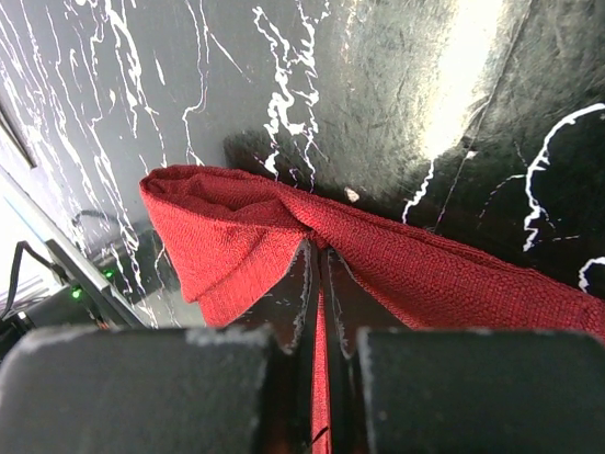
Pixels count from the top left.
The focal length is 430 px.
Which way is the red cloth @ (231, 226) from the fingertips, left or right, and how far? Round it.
left: 3 cm

